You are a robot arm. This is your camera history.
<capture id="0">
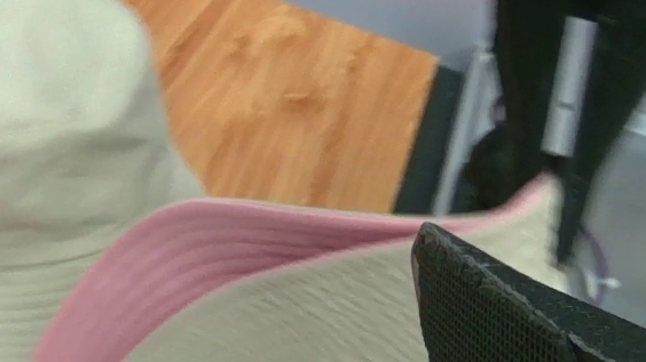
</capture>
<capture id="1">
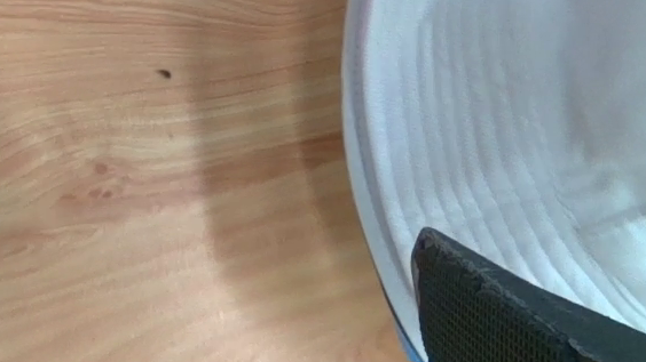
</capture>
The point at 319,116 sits 35.6 cm from the camera.
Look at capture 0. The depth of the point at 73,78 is 35.8 cm.
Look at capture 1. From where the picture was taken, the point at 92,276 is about 30.6 cm away.
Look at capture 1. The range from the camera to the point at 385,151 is 25.5 cm.
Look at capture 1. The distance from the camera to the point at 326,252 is 35.3 cm.
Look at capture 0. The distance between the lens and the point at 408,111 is 80.6 cm.
